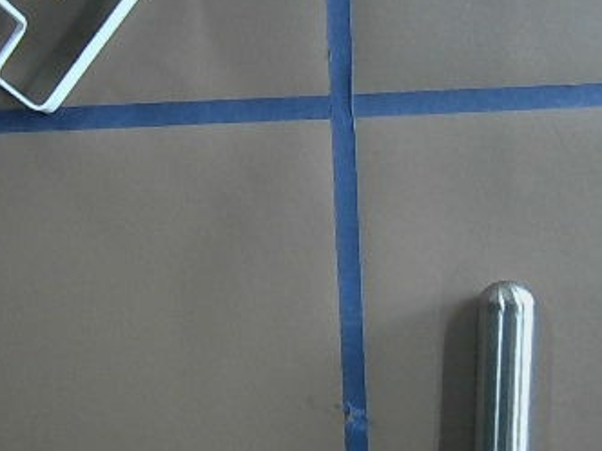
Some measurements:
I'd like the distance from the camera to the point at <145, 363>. The camera is 35.7 centimetres from the point at <145, 363>.
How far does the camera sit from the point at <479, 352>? Maybe 35.6 centimetres.
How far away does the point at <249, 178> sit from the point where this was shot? Depth: 35.7 centimetres.
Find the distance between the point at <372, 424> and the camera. 36.2 centimetres or so.
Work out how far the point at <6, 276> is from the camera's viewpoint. 35.3 centimetres.
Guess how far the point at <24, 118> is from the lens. Depth: 35.1 centimetres.
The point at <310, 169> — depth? Somewhere near 35.8 centimetres.
